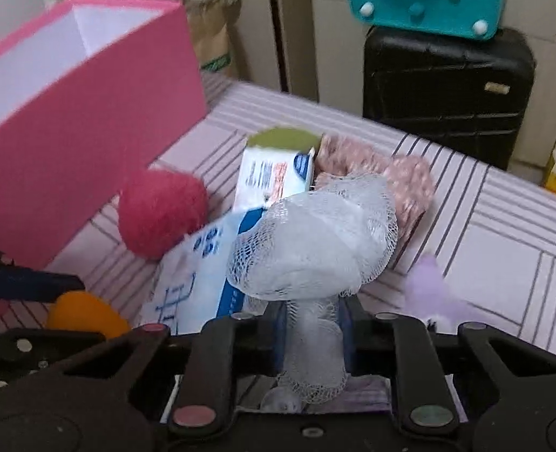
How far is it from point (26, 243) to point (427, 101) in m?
0.715

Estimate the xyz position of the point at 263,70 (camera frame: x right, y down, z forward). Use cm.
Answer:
(-5.6, -52.1, 128.4)

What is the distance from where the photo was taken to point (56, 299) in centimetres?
18.5

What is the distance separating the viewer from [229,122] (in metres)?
0.327

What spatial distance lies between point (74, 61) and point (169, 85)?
19.7 cm

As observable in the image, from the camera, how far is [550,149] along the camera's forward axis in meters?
0.861

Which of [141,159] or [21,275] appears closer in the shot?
[21,275]

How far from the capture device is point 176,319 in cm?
16.8

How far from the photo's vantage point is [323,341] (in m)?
0.134

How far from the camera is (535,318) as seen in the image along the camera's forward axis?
185mm

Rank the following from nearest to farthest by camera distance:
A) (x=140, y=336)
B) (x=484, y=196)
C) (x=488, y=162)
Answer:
(x=140, y=336) < (x=484, y=196) < (x=488, y=162)

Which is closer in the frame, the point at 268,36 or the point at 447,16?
the point at 447,16

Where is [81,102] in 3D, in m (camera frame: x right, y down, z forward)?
(-0.129, -0.078, 0.232)

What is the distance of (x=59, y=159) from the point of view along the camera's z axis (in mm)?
234

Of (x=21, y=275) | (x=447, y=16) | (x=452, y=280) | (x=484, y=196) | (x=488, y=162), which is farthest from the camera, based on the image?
(x=488, y=162)

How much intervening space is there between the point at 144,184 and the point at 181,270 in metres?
0.068

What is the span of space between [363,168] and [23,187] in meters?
0.210

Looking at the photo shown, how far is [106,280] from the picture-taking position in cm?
23.9

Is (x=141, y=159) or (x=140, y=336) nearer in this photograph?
(x=140, y=336)

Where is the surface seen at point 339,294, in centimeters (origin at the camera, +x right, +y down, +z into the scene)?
(2.0, 2.3, 13.0)

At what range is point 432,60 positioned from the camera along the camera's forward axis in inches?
25.70

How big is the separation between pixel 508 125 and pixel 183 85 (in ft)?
2.108

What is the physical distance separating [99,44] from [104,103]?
0.182 m
